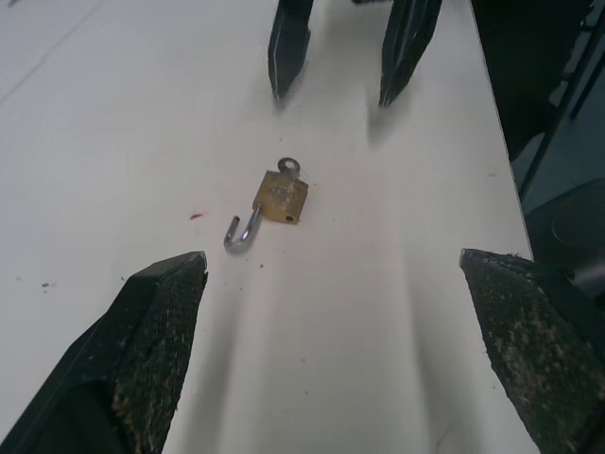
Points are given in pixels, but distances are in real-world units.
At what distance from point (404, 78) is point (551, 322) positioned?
15.0 centimetres

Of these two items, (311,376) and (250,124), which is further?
(250,124)

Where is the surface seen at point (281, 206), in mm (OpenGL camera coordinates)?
(-11, 11, -183)

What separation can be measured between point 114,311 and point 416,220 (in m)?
0.145

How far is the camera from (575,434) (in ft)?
0.202

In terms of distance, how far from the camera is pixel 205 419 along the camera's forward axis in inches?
5.46

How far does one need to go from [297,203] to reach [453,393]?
4.23 inches

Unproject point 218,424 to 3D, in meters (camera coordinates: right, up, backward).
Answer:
(-0.032, -0.073, -0.137)

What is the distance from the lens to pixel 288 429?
13.3 cm

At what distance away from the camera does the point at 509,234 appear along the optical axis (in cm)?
17.1

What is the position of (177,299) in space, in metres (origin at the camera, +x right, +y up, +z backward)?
(-0.027, -0.015, -0.080)

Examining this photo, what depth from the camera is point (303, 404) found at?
0.453 feet

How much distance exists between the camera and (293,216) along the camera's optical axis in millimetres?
185

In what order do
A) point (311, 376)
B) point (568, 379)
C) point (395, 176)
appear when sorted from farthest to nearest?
point (395, 176) → point (311, 376) → point (568, 379)

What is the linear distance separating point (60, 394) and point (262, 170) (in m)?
0.167

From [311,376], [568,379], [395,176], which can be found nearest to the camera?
[568,379]

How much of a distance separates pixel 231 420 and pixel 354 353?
0.053 metres

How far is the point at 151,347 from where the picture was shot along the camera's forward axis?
0.219ft

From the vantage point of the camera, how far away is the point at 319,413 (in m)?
0.136

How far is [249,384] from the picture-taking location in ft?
0.474

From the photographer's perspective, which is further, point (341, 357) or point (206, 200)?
point (206, 200)

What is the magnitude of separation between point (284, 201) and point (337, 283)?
0.049 metres

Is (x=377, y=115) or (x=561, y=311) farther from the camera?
(x=377, y=115)
